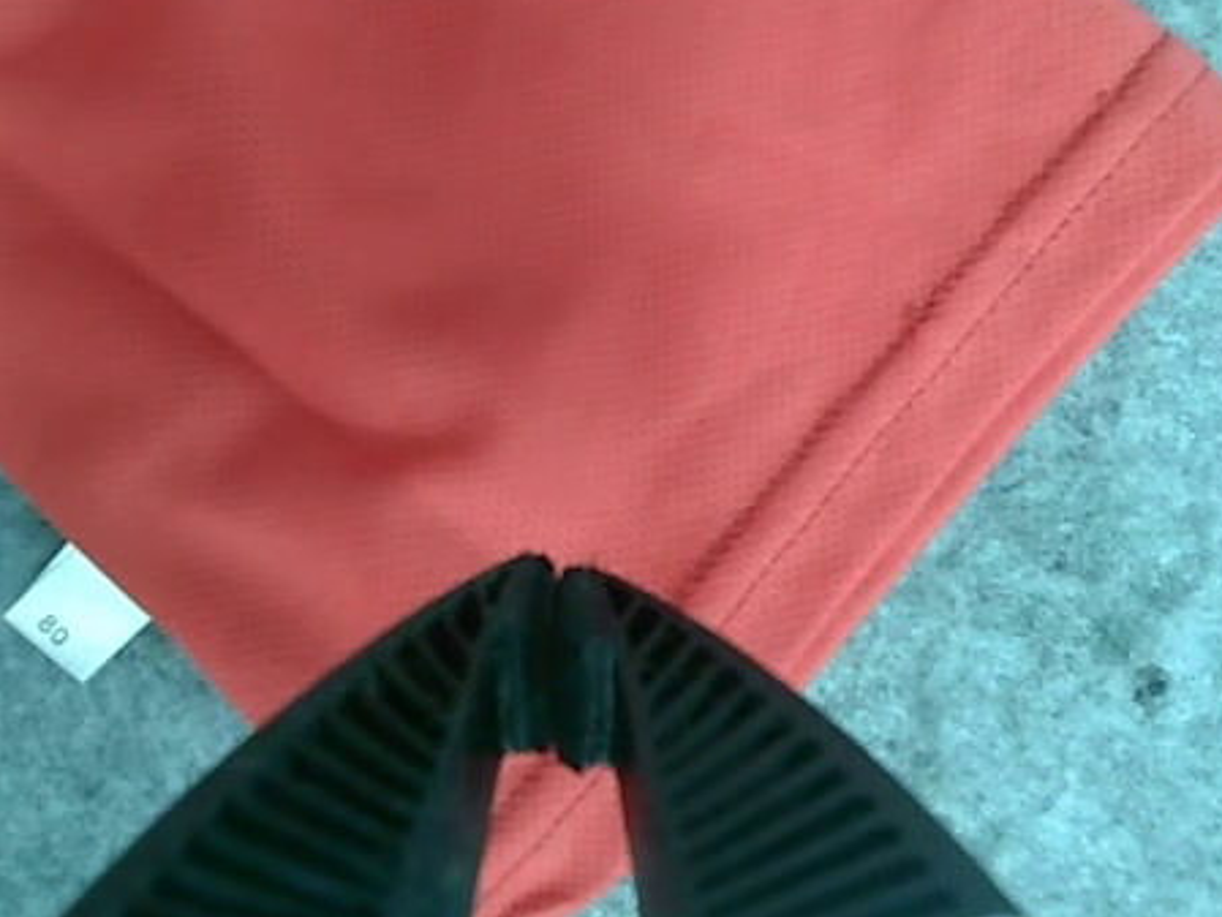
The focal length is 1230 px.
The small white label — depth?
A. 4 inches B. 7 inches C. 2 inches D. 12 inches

B

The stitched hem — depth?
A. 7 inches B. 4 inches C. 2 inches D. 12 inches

A

